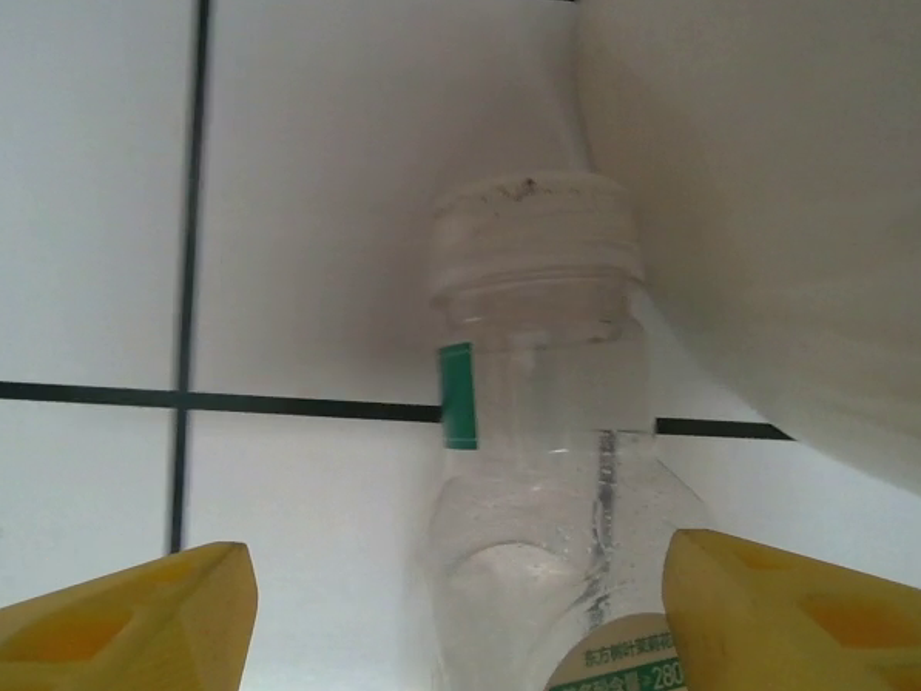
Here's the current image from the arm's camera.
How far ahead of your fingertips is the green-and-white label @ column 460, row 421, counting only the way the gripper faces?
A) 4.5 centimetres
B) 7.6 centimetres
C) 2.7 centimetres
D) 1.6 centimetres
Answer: C)
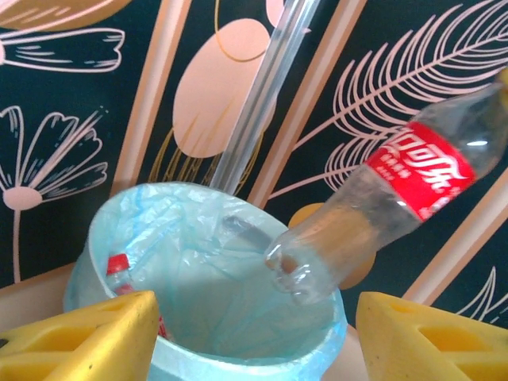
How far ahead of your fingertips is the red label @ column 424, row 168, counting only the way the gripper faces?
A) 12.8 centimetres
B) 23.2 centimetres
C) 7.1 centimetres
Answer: A)
